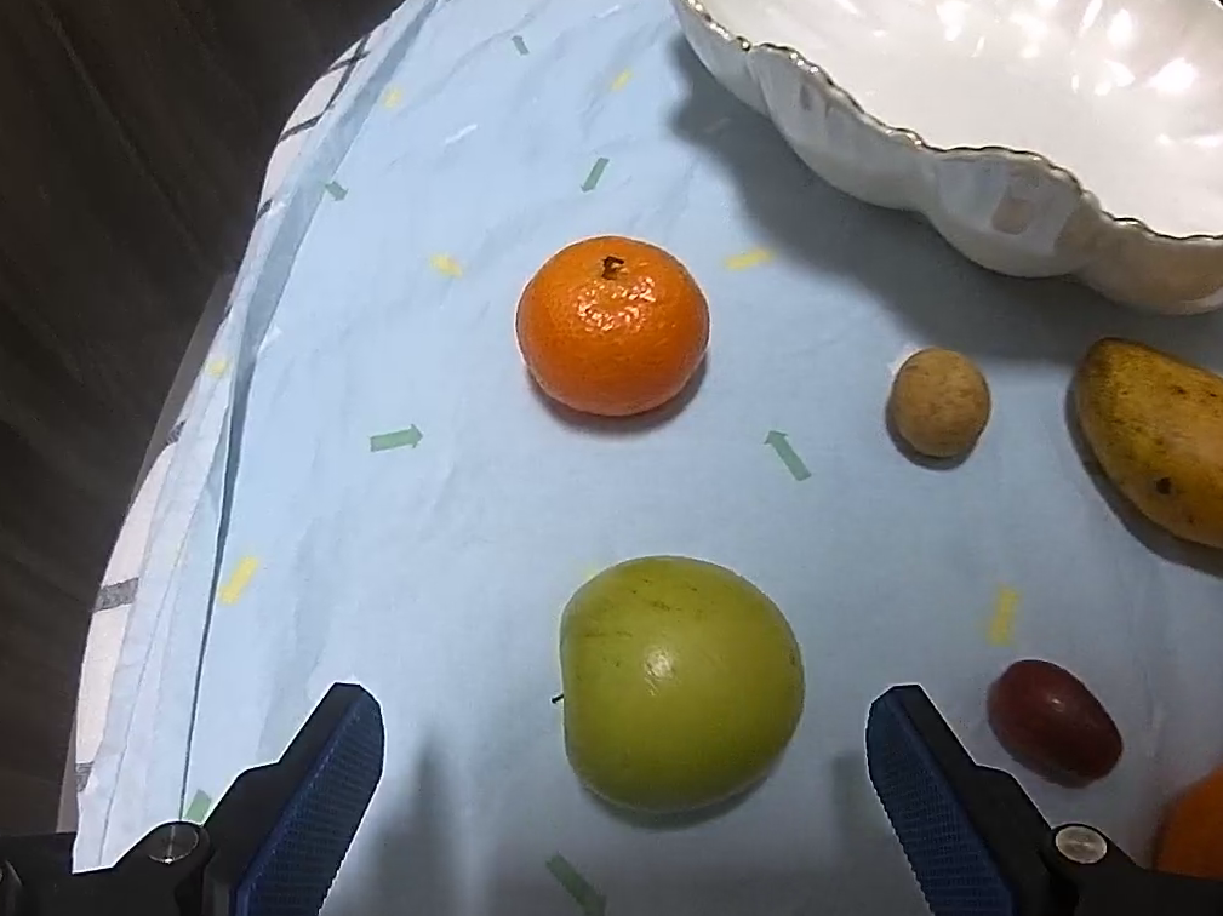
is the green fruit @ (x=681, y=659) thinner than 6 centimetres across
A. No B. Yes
B
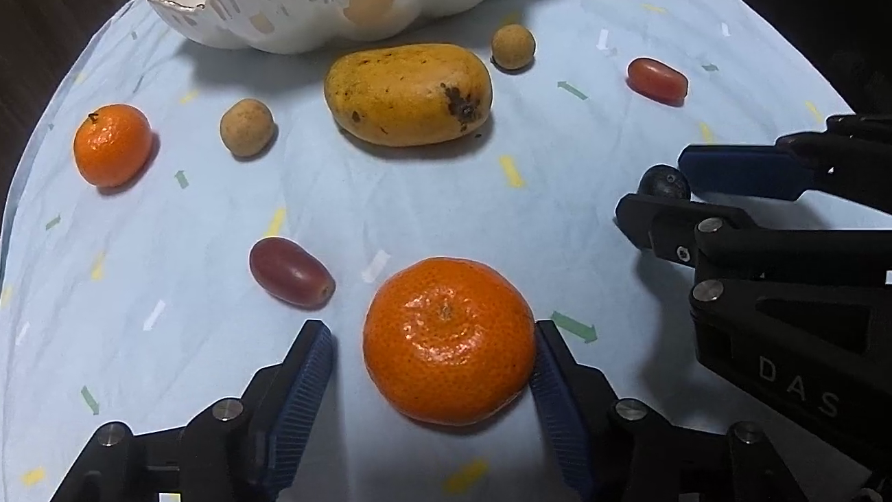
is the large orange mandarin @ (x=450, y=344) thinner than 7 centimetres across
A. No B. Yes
B
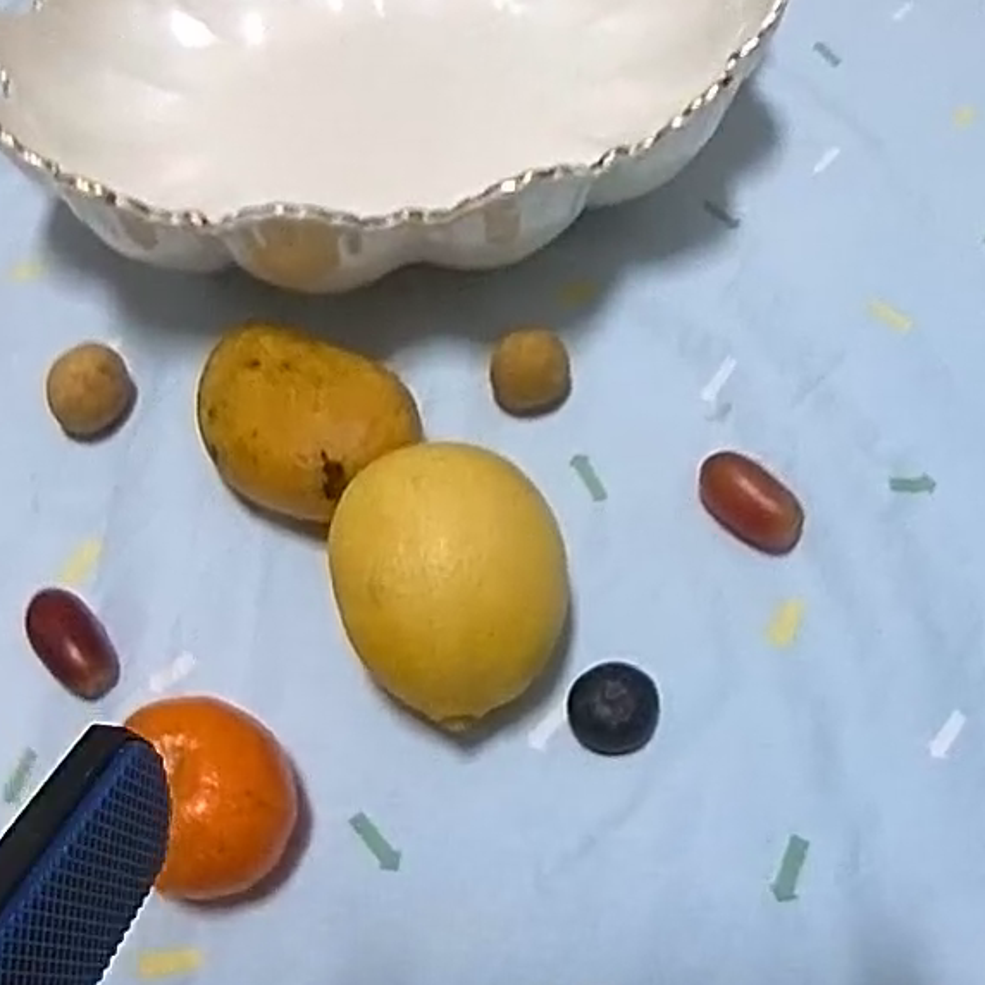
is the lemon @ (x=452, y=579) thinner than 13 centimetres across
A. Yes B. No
A
